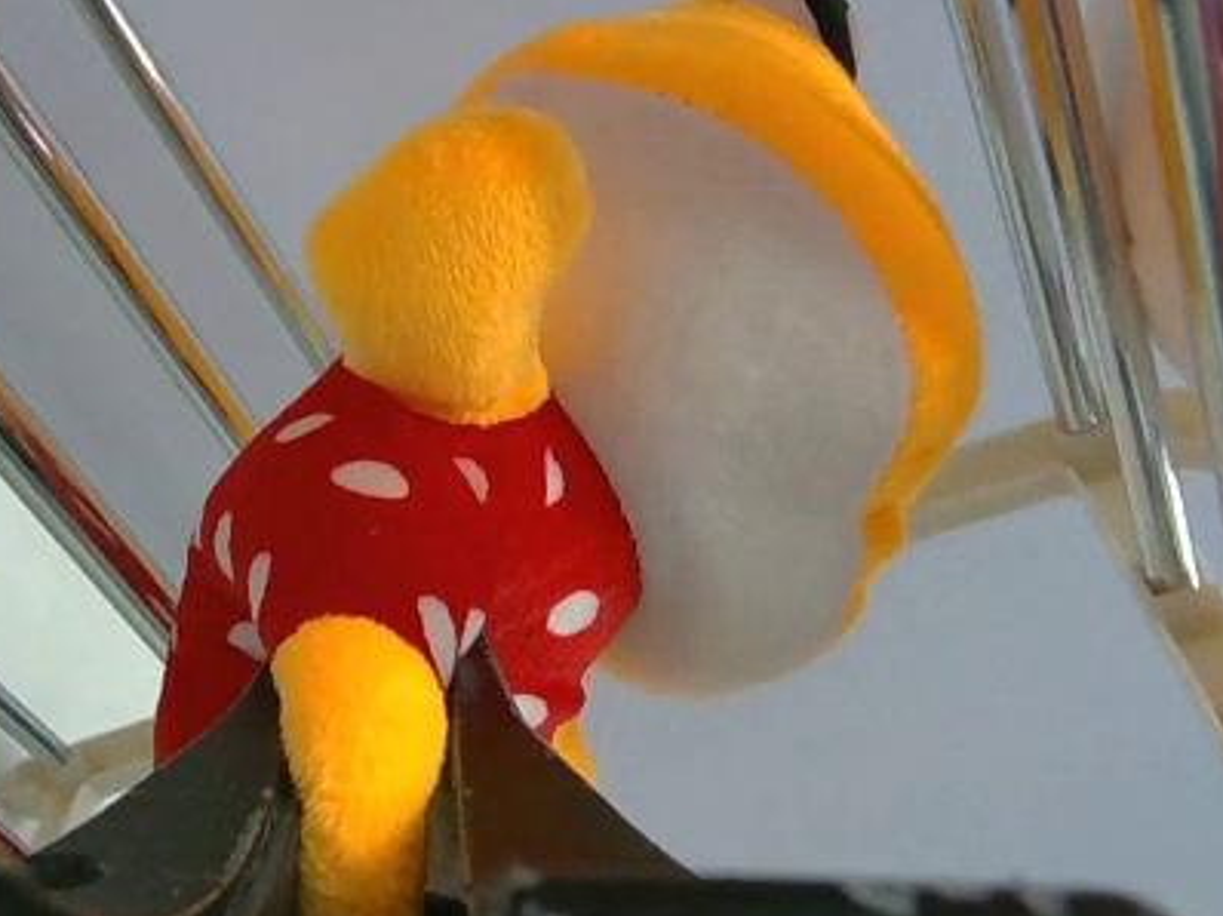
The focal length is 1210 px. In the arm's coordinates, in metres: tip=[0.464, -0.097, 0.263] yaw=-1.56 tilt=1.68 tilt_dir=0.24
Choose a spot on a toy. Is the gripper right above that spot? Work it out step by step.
Toy: at (637, 410)
Going straight down, the gripper lands at: (401, 638)
Offset right in the image ≈ -0.006 m (as if seen from straight overhead; perspective puts the point's pixel right of the landing spot)
Offset up in the image ≈ 0.019 m
Image right, in the arm's axes = (cos(yaw), sin(yaw)) = (cos(-1.56), sin(-1.56)) = (0.011, -1.000)
Image up, in the arm's axes = (-sin(yaw), cos(yaw)) = (1.000, 0.011)
Move = offset right × image right + offset up × image up = -0.006 × (0.011, -1.000) + 0.019 × (1.000, 0.011) = (0.019, 0.006) m
Target = tip + move = (0.464, -0.097) + (0.019, 0.006) = (0.483, -0.091) m
Length of the move = √(0.019² + 0.006²) = 0.01992 m
Lined up (within 0.02 m)? 0.01992 < 0.02, so yes
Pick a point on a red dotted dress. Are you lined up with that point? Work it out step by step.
Red dotted dress: at (404, 517)
Going straight down, the gripper lands at: (401, 638)
Offset right in the image ≈ -0.023 m
Offset up in the image ≈ -0.010 m (as if seen from straight overhead; perspective puts the point's pixel above the landing spot)
Image right, in the arm's axes = (cos(yaw), sin(yaw)) = (cos(-1.56), sin(-1.56)) = (0.011, -1.000)
Image up, in the arm's axes = (-sin(yaw), cos(yaw)) = (1.000, 0.011)
Move = offset right × image right + offset up × image up = -0.023 × (0.011, -1.000) + (-0.010) × (1.000, 0.011) = (-0.010, 0.023) m
Target = tip + move = (0.464, -0.097) + (-0.010, 0.023) = (0.454, -0.074) m
Length of the move = √((-0.010)² + 0.023²) = 0.025 m
Lined up (within 0.02 m)? 0.025 ≥ 0.02, so no
